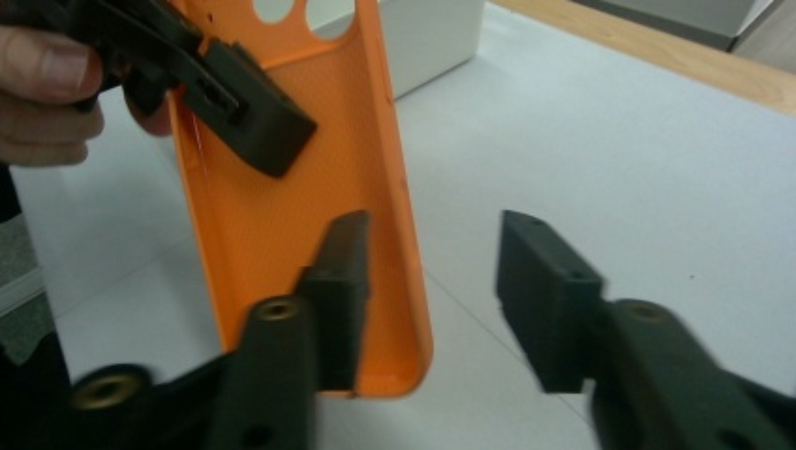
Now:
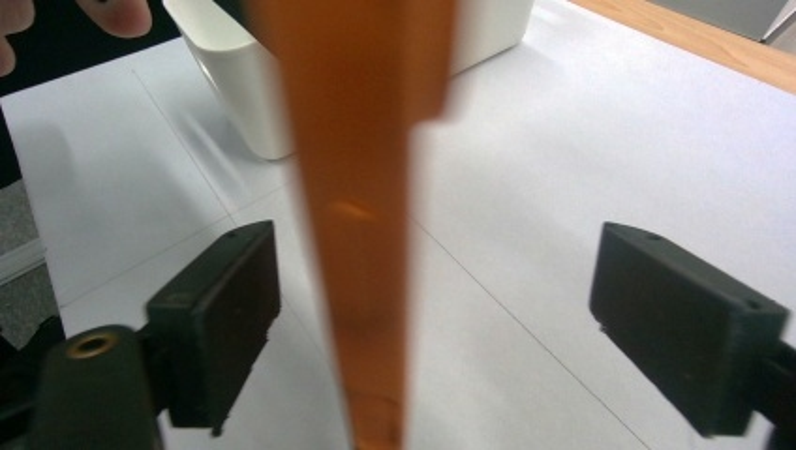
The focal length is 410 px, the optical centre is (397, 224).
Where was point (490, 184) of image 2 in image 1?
[444, 187]
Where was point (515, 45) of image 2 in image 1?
[470, 58]
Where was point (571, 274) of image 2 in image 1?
hidden
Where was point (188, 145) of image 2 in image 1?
[171, 166]
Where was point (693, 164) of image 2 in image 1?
[628, 158]
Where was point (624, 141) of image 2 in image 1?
[566, 141]
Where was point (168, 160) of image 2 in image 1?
[152, 181]
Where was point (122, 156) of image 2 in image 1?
[111, 179]
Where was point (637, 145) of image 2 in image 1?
[578, 144]
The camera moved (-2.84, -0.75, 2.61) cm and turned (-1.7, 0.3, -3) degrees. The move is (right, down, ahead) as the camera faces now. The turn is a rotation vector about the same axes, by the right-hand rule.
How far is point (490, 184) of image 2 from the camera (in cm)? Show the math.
Match in image 1: (444, 187)
Lens distortion: small
Corrected for the turn = (444, 187) rotated by (1.7, -0.3, 3) degrees = (444, 177)
Parallax in x = 444 - 490 = -46 px
Pixels from centre = 444 - 397 = 47 px
Depth = (focal length × move right - pixels from centre × move ahead) / parallax = (410 × (-2.84) - 47 × 2.61) / (-46) = (-1164.4 - 122.67) / (-46) = -1287.07 / (-46) = 28.0 cm
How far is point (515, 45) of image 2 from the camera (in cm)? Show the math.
Match in image 1: (470, 58)
Lens distortion: small
Corrected for the turn = (470, 58) rotated by (1.7, -0.3, 3) degrees = (478, 48)
Parallax in x = 478 - 515 = -37 px
Pixels from centre = 478 - 397 = 81 px
Depth = (focal length × move right - pixels from centre × move ahead) / parallax = (410 × (-2.84) - 81 × 2.61) / (-37) = (-1164.4 - 211.41) / (-37) = -1375.81 / (-37) = 37.2 cm
